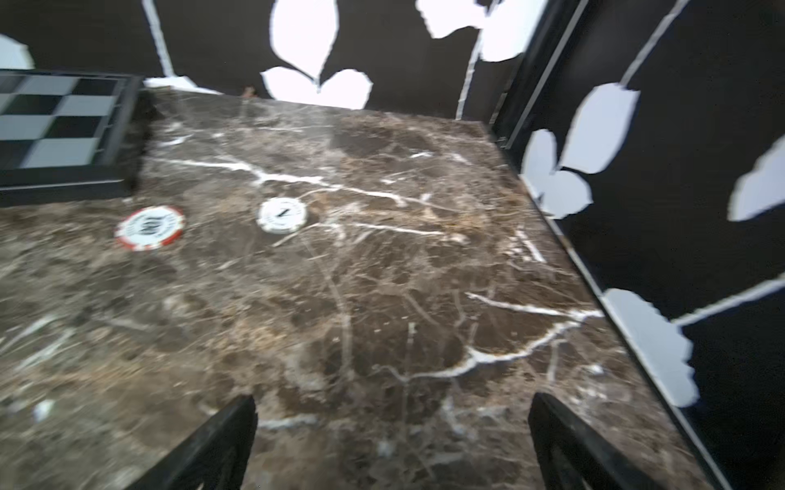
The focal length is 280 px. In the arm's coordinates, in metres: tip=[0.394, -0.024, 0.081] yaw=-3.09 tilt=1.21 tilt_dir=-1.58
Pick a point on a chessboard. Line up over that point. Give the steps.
Chessboard: pixel (72, 143)
Going straight down, the gripper lands at: (368, 446)
Gap right in the image ≈ -0.231 m
Gap up in the image ≈ 0.160 m
Image right, in the arm's axes = (cos(yaw), sin(yaw)) = (cos(-3.09), sin(-3.09)) = (-0.999, -0.052)
Image up, in the arm's axes = (-sin(yaw), cos(yaw)) = (0.052, -0.999)
Move = gap right × image right + gap up × image up = -0.231 × (-0.999, -0.052) + 0.160 × (0.052, -0.999) = (0.239, -0.148) m
Goal = tip + move = (0.394, -0.024) + (0.239, -0.148) = (0.633, -0.172) m
Distance to move = √(0.239² + (-0.148)²) = 0.281 m
Lined up before moving (within 0.02 m)? 0.281 ≥ 0.02, so no
